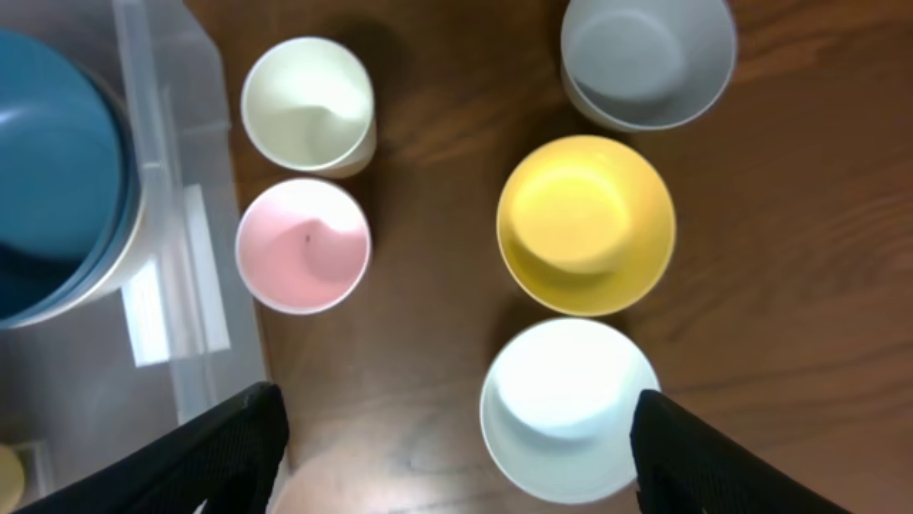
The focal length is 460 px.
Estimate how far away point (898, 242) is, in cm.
36.0
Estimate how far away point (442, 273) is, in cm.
35.1
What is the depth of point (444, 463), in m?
0.346
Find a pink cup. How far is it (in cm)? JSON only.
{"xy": [303, 244], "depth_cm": 34.4}
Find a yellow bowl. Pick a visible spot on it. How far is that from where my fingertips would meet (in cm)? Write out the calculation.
Where the fingertips would meet: pixel (451, 425), depth ≈ 9.5 cm
Yellow bowl: pixel (585, 207), depth ≈ 35.3 cm
Forward = object depth − fingertip depth = 35.3 − 9.5 = 25.8 cm
Right of the fingertips ≈ 10.2 cm
Down from the fingertips ≈ -7.1 cm
Straight-line distance = √(forward² + right² + down²) = √(25.8² + 10.2² + (-7.1)²) = 28.6 cm
